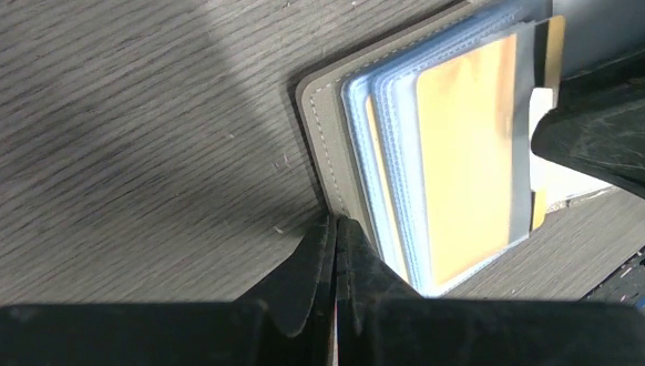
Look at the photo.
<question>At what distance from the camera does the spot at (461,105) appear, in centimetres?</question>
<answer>It's roughly 13.7 cm from the lens.</answer>
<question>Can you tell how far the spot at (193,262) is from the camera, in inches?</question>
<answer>5.3 in, roughly.</answer>
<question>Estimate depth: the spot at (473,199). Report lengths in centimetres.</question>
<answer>Depth: 16.0 cm.</answer>
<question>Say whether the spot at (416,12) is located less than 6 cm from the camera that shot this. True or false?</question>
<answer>False.</answer>
